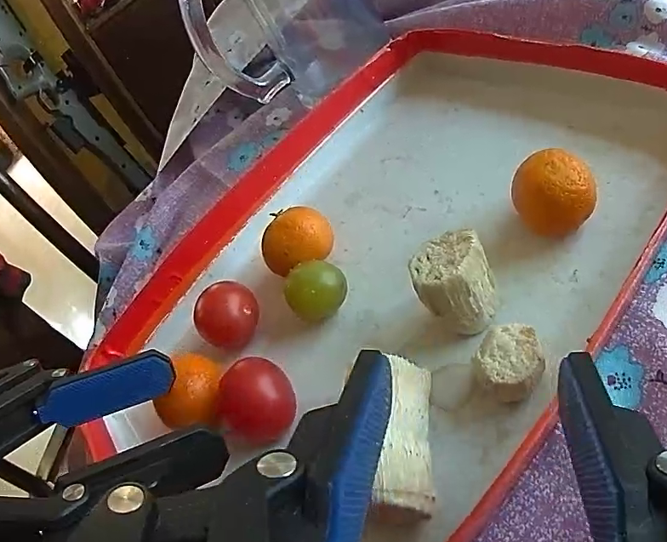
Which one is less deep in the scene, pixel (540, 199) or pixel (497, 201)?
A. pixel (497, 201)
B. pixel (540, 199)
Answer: B.
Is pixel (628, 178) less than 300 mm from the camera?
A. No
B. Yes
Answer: B.
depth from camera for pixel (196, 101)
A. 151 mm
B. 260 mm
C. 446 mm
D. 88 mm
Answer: C.
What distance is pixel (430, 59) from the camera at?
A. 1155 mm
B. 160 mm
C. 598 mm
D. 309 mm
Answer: D.
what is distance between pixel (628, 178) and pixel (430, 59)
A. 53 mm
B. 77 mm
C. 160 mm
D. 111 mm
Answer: C.
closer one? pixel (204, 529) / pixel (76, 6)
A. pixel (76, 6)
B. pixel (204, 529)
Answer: B.
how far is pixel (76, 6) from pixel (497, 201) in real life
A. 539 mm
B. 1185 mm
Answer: B.
